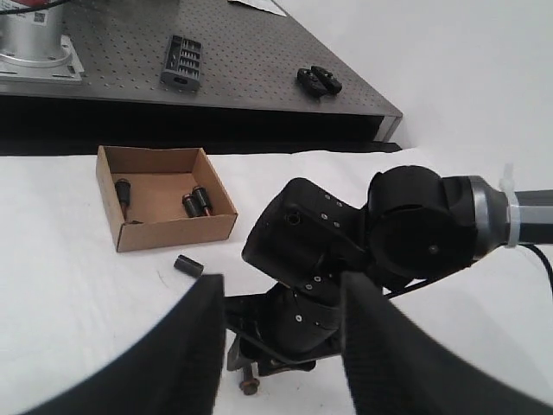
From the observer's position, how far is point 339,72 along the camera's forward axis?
112.7cm

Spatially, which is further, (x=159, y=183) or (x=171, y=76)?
(x=171, y=76)

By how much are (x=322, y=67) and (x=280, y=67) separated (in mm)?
153

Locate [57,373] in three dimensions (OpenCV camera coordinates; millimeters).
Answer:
(-200, 168, 392)

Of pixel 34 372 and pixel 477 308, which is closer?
pixel 34 372

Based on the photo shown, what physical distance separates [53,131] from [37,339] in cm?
35.3

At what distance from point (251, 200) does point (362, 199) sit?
229mm

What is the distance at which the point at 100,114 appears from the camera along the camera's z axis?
26.42 inches

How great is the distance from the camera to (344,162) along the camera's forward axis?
87.5 cm

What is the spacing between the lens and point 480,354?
590mm

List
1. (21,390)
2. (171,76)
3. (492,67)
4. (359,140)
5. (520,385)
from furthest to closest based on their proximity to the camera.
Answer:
(359,140) → (492,67) → (171,76) → (520,385) → (21,390)

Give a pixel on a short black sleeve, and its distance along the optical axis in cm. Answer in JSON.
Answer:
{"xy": [188, 267], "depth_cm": 52.2}

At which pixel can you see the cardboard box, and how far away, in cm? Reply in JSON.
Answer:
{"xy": [177, 232], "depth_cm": 53.2}

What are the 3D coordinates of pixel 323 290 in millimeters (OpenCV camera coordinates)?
(32, 69, 290)

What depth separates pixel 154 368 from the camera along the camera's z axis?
0.07 m

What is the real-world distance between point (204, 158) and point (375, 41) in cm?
67.3

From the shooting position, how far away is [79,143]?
0.67 metres

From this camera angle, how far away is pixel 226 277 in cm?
54.3

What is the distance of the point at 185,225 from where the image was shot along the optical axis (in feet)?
1.73
